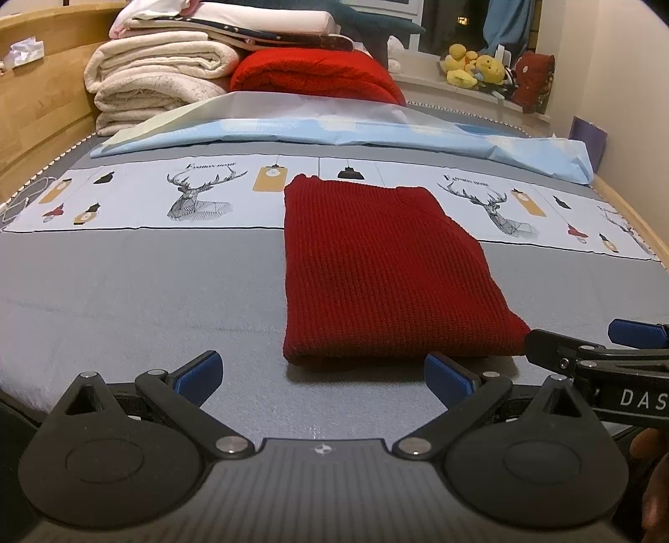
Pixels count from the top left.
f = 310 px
Quick one: the printed deer strip located at [192, 196] nearer the lens than the red quilt located at [314, 75]? Yes
what depth is the grey bed sheet located at [146, 293] at 369 mm
If I'm looking through this camera, how far away is point [415, 342]? 270 mm
